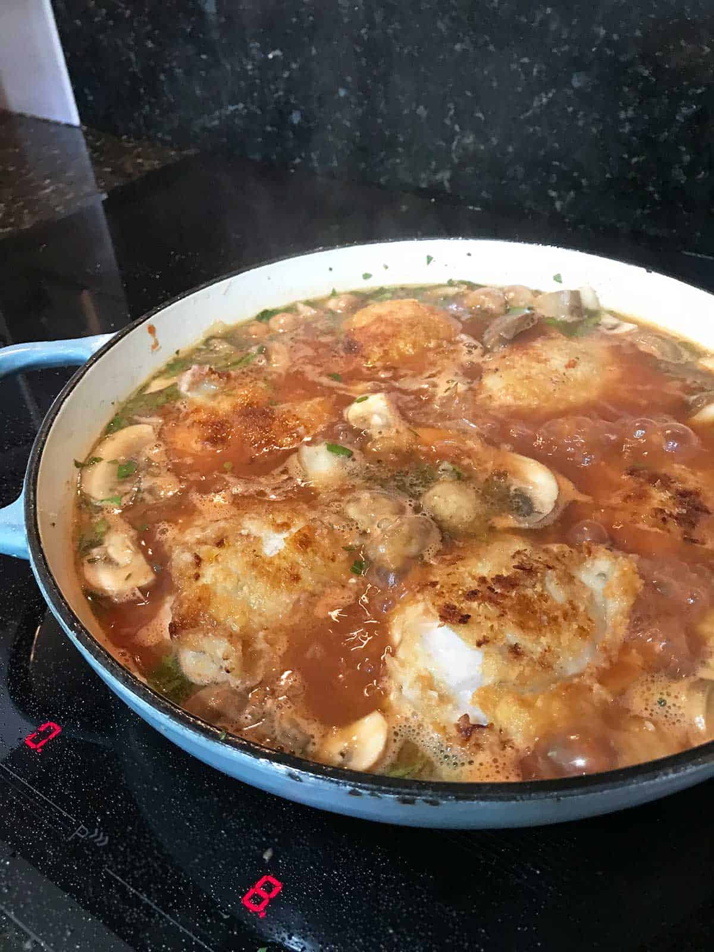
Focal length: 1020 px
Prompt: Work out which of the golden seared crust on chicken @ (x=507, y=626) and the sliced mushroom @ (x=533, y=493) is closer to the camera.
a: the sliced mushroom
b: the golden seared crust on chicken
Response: b

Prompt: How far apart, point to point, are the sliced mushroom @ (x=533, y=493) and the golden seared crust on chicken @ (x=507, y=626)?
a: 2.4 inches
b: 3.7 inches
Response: b

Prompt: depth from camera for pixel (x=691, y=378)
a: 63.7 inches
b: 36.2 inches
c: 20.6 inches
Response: c

